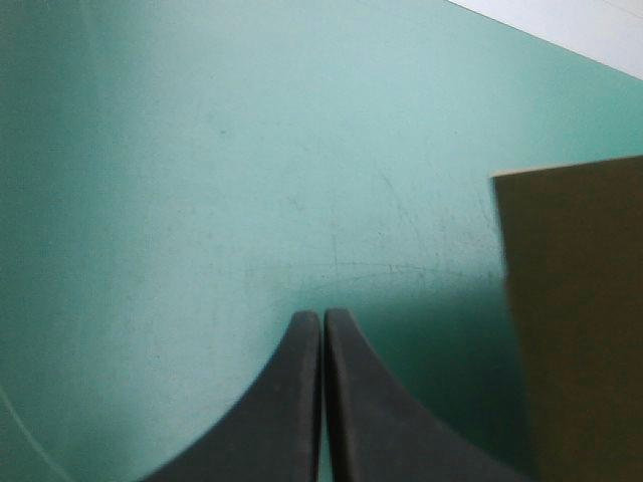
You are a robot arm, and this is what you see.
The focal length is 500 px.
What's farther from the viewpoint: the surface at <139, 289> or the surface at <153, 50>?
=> surface at <153, 50>
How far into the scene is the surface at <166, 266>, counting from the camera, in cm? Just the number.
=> 31.8
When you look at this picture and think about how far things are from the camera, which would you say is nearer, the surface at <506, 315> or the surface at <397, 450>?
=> surface at <397, 450>
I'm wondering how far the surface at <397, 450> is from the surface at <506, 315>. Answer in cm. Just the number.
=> 39.4
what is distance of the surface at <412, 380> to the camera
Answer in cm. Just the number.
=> 36.1
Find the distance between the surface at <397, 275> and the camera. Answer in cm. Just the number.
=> 39.3
